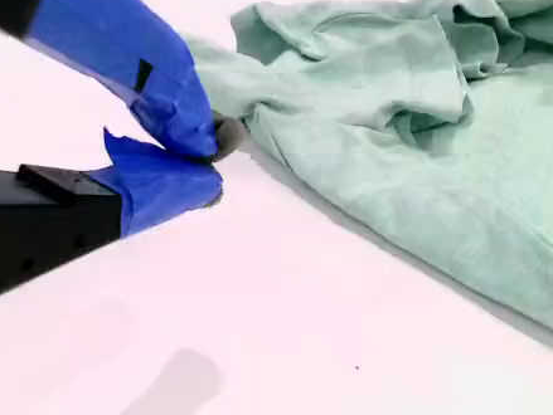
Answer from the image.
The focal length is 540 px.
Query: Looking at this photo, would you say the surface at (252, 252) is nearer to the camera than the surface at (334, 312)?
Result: No
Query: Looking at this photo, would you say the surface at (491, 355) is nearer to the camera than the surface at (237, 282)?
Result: Yes
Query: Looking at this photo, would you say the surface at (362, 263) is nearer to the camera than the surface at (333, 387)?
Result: No
